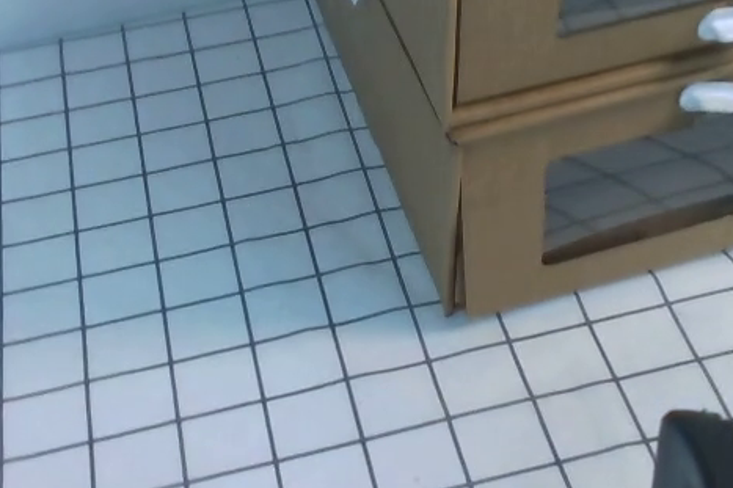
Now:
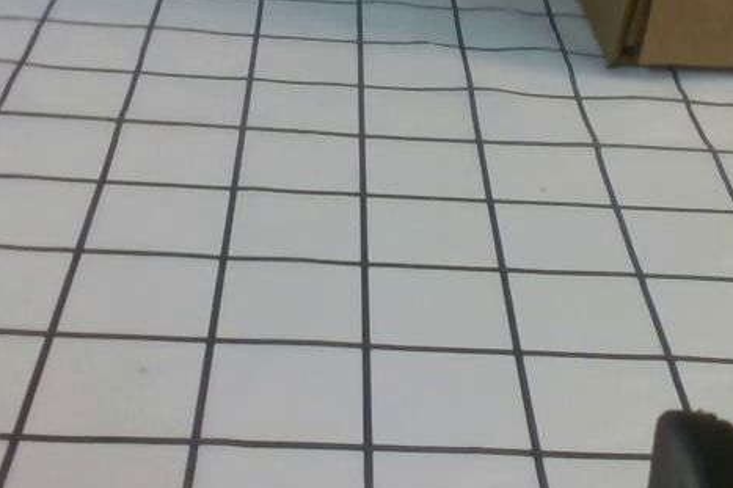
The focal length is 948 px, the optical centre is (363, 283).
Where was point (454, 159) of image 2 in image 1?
[348, 466]
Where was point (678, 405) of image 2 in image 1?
out of view
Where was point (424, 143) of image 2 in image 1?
[322, 455]
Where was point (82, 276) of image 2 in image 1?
out of view
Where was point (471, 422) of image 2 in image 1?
out of view
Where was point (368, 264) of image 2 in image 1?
out of view
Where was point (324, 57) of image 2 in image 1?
[228, 372]
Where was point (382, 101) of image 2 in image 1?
[282, 413]
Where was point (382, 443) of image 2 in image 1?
out of view
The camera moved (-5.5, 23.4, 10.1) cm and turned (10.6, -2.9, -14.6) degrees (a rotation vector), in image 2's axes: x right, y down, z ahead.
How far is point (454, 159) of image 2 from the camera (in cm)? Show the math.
Match in image 1: (348, 466)
Lens distortion: small
Corrected for the turn = (348, 466) rotated by (-10.6, 2.9, 14.6) degrees = (325, 651)
Parallax in y = 651 − 159 = 492 px
Pixels from centre = 651 − 283 = 368 px
Depth = (focal length × move down − pixels from centre × move ahead) / parallax = (948 × 23.4 − 368 × 10.1) / 492 = (22183.2 − 3716.8) / 492 = 18466.4 / 492 = 37.5 cm
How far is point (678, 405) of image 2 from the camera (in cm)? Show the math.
Match in image 1: out of view, so can't triangulate
Depth ≈ 28.7 cm
